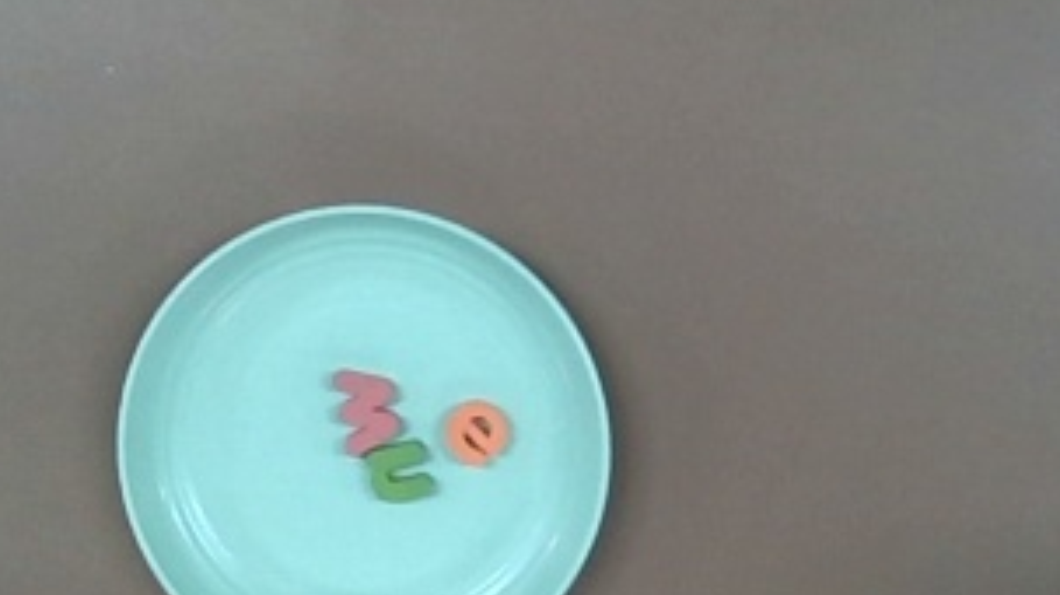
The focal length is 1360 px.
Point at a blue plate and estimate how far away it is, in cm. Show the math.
Position in the image: (341, 589)
Edge pixels: (117, 449), (610, 449)
Size in the image = 610 - 117 = 493 px
Actual size ≈ 20.0 cm
Depth = focal length · actual size / size in the image = 1360 · 20.0 / 493 = 55.2 cm
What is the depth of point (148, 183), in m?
0.562
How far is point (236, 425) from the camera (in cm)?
56.2
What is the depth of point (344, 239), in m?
0.548
